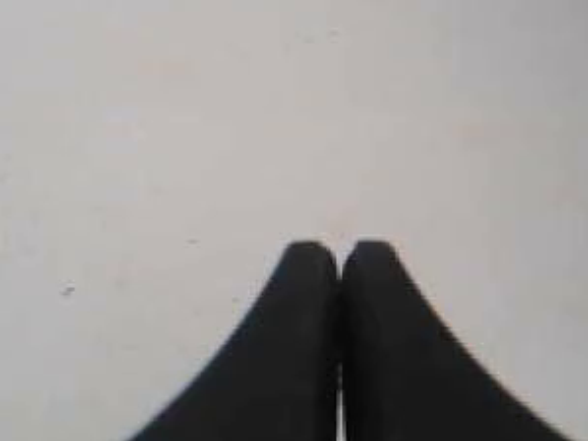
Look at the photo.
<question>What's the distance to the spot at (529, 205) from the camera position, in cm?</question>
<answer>39.6 cm</answer>
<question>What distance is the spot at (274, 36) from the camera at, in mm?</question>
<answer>507 mm</answer>
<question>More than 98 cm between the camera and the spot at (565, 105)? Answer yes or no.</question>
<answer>no</answer>
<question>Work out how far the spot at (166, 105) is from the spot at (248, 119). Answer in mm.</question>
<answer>43 mm</answer>
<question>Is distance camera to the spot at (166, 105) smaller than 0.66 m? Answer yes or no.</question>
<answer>yes</answer>
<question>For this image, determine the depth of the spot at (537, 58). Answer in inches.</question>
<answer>18.7 in</answer>
